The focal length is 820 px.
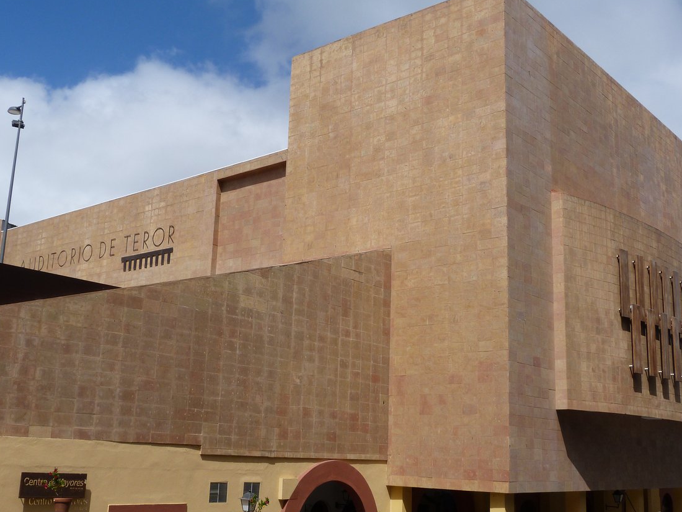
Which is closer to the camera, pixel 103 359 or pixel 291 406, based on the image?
pixel 103 359

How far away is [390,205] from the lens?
79.1ft

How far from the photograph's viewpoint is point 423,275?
2308 centimetres

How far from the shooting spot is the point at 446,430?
21.8m

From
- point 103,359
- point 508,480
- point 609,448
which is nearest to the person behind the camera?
point 103,359

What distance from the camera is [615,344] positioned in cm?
2347

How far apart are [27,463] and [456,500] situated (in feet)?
59.7

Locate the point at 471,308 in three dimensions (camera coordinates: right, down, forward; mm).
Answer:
(3501, 1398, 21957)

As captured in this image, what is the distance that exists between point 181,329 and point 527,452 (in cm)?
964

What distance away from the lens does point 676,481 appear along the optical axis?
94.6ft

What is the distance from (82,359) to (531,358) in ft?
38.5

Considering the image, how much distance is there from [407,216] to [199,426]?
8.99m

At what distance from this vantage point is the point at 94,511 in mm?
15641

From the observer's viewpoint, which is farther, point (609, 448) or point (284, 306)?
point (609, 448)

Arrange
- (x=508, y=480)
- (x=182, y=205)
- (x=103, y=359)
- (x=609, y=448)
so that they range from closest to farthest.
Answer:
(x=103, y=359) → (x=508, y=480) → (x=609, y=448) → (x=182, y=205)

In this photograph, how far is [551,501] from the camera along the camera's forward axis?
28840 mm

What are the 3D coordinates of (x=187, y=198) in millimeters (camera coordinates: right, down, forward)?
(-5834, -2191, 31056)

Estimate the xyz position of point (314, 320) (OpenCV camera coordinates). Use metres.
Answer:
(-0.71, 1.70, 21.56)

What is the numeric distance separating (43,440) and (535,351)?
12819 mm

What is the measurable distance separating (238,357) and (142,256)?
14.7 metres

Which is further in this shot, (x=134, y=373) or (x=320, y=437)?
(x=320, y=437)

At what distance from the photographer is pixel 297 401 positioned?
20.7m

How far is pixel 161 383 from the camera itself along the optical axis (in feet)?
57.0
